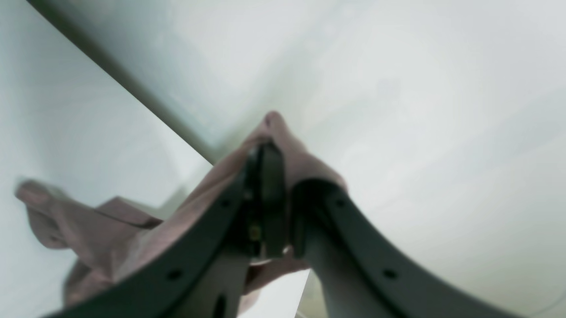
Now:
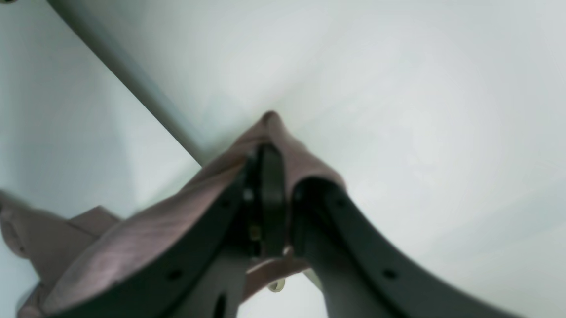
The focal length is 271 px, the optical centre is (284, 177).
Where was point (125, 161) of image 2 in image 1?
[73, 120]
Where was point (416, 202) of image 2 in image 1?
[383, 141]
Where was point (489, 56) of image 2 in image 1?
out of view
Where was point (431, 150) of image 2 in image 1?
[395, 84]
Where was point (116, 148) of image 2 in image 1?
[61, 107]
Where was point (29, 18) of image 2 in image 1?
out of view
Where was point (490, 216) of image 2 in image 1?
[455, 149]
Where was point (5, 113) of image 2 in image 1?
out of view
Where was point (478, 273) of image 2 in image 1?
[444, 206]
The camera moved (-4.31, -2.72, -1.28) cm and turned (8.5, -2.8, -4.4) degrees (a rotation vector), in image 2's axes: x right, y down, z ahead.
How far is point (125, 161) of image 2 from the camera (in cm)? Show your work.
Match in image 1: (73, 120)
Lens distortion: small
With the camera's turn undone = (73, 120) rotated by (-8.5, 2.8, 4.4) degrees = (101, 148)
Disparity in x = 101 - 125 = -24 px
Pixels from centre = 101 - 284 = -183 px
Depth = (focal length * move right - pixels from centre * move ahead) / disparity = (271 * (-4.31) - (-183) * (-1.28)) / (-24) = (-1168.01 - 234.24) / (-24) = -1402.25 / (-24) = 58.4 cm
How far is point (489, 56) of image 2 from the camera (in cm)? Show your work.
Match in image 1: out of view, so can't triangulate
Estimated depth: about 42.2 cm
